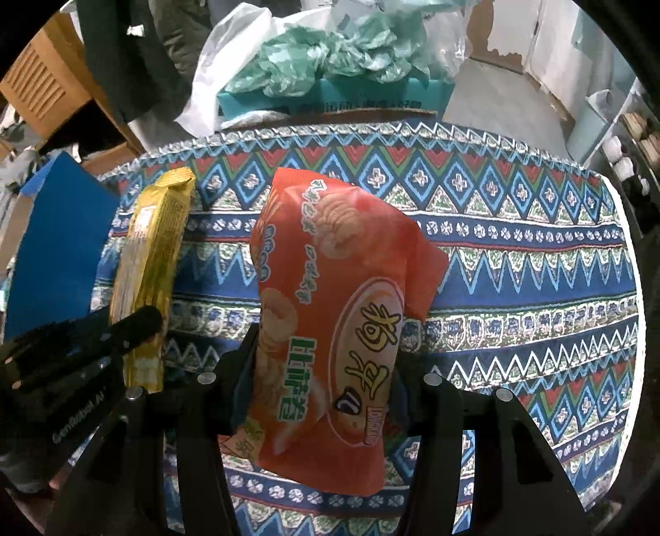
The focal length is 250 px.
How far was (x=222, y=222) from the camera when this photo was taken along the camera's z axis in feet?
0.67

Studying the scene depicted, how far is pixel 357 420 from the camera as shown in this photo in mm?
82

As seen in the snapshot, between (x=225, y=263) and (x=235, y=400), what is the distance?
0.14 metres

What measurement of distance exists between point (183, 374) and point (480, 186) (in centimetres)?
28.9

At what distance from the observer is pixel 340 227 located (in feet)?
0.31

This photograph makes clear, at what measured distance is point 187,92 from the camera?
35.4cm

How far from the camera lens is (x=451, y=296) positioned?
167 mm

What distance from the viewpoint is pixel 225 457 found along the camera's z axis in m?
0.14

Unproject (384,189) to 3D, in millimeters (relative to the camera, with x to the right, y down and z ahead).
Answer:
(52, -62, 192)

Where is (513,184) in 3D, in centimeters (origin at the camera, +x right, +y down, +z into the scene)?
(17.9, -7.6, 17.5)

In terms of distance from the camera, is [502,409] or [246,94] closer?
[502,409]

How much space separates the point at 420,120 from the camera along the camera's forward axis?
7.75 inches

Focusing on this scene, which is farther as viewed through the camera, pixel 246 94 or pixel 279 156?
pixel 246 94

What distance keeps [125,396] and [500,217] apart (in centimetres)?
26.1

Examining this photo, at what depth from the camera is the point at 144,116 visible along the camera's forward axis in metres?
0.45

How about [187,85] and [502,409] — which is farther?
[187,85]

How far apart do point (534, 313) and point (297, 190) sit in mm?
204
